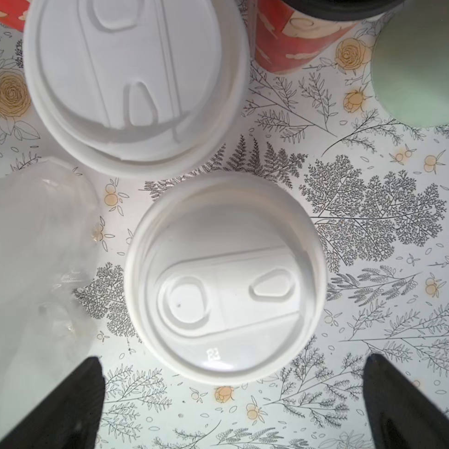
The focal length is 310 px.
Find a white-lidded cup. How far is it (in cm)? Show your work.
Location: (135, 40)
Opposite edges: (25, 53), (248, 53)
Apparent span = 248 - 25 = 223 px
True span ~ 8.3 cm
Distance = focal length * true span / apparent span = 310 * 8.3 / 223 = 11.5 cm
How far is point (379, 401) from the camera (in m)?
0.09
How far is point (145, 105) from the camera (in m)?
0.12
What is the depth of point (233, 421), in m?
0.33
